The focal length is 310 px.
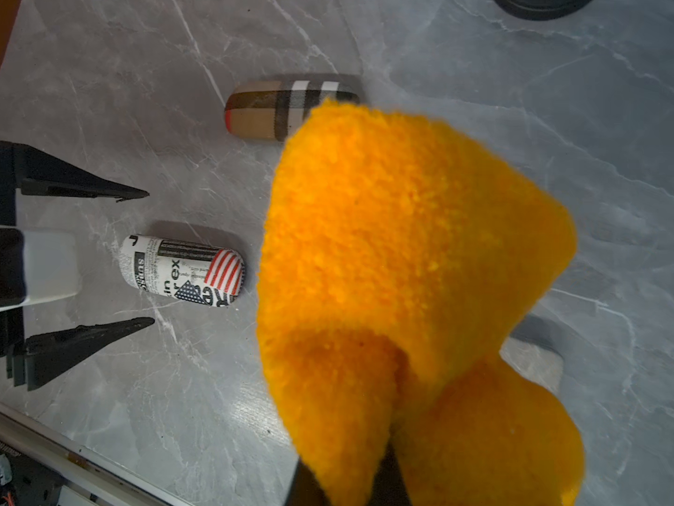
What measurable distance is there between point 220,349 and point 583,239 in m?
0.39

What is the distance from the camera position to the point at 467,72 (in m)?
0.32

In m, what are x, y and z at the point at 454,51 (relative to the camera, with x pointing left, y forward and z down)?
(-0.126, 0.323, -0.201)

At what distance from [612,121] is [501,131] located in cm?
9.5

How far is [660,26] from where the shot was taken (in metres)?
0.27

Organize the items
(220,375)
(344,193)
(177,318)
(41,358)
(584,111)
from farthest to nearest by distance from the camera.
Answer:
(177,318) → (220,375) → (584,111) → (41,358) → (344,193)

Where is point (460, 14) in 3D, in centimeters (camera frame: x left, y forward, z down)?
(-13.5, 32.4, -24.0)

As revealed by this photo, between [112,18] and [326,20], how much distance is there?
35.1cm

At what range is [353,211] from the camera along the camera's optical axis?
6.1 cm

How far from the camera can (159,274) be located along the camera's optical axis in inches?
14.20

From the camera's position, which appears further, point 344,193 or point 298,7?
point 298,7

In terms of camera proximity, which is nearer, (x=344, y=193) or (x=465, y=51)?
(x=344, y=193)

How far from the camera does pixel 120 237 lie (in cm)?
43.0

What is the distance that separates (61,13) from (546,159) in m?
0.74

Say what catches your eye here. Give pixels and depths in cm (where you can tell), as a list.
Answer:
- plaid eyeglass case (281, 108): 33.3 cm
- fluffy orange cloth (397, 256)
- newspaper-print eyeglass case (183, 271): 35.2 cm

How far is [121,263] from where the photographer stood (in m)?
0.38

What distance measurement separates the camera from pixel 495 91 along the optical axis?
1.007 ft

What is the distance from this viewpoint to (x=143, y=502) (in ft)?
1.26
